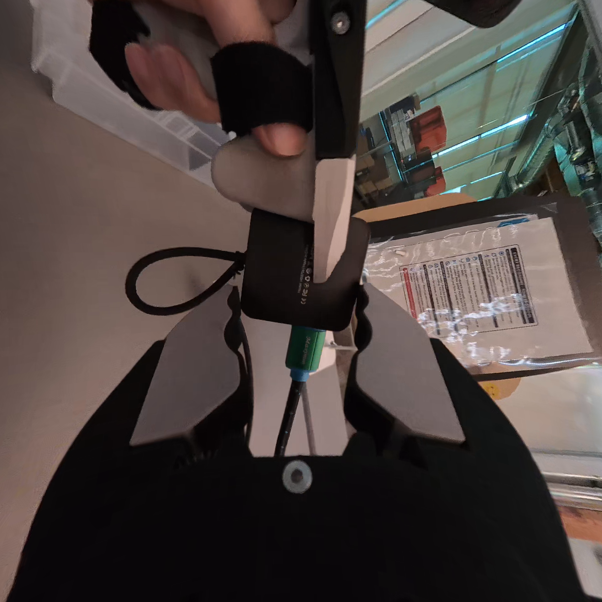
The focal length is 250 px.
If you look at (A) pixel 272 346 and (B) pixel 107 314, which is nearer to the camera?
(B) pixel 107 314

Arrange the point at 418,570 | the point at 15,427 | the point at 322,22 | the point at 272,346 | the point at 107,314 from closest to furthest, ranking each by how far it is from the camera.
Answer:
the point at 418,570, the point at 322,22, the point at 15,427, the point at 107,314, the point at 272,346

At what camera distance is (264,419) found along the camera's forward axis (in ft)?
1.214

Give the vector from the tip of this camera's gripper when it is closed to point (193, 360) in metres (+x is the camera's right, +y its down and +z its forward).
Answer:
(-0.034, 0.027, -0.063)

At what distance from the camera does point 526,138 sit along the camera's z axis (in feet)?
15.018

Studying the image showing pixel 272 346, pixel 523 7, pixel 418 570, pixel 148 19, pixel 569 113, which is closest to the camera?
pixel 418 570

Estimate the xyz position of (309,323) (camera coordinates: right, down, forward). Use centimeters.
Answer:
(0.5, 1.2, 13.3)

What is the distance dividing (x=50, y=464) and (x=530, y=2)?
400.4 cm

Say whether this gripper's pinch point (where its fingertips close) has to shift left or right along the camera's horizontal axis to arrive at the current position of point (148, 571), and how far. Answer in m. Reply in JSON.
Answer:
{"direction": "left", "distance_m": 0.022}

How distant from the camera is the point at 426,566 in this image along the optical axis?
0.040 m

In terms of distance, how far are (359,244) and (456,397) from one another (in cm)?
8.2

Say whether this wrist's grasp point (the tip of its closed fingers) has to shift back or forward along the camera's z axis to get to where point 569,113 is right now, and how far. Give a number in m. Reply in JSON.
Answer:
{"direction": "forward", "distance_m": 2.879}

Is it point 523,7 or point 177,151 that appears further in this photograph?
point 523,7

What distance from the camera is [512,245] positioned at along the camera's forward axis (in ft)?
1.295

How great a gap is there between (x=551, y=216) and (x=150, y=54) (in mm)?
530

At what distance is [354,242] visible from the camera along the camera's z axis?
0.419 ft

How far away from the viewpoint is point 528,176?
4.582 m

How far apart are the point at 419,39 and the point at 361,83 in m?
3.556

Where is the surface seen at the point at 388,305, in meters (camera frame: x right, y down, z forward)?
(0.037, 0.002, 0.108)

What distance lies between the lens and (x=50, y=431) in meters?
0.180

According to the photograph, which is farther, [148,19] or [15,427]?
[15,427]

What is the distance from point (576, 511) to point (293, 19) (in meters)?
3.298

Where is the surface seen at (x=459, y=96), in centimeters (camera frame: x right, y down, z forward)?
(222.4, -286.6, 353.8)

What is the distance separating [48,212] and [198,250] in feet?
0.523

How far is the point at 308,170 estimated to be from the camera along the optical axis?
10.4cm

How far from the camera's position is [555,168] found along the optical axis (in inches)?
160.20

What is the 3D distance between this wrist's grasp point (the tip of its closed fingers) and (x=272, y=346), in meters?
0.291
